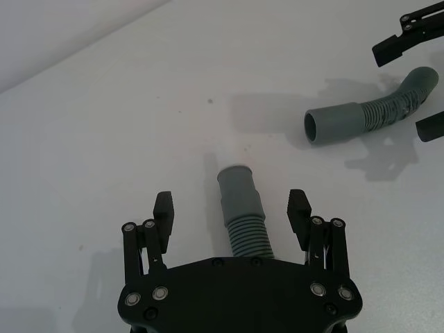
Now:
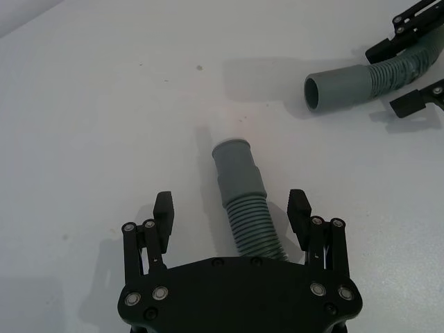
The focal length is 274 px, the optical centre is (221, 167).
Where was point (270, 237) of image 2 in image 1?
[267, 255]
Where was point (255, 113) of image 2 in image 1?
[259, 143]
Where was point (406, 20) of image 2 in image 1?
moved
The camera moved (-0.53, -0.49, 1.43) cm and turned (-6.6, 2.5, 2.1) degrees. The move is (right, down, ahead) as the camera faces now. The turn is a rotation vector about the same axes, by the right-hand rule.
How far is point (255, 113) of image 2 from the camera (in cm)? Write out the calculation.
Same point in image 1: (259, 143)
Lens distortion: small
Without the rotation = (259, 143) rotated by (6.6, -2.5, -2.1) degrees = (246, 110)
Parallax in x = 246 - 255 = -9 px, too small to triangulate
Depth: about 18.3 cm
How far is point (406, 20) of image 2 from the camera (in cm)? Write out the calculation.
Same point in image 1: it moved, so can't triangulate
Depth: about 18.1 cm
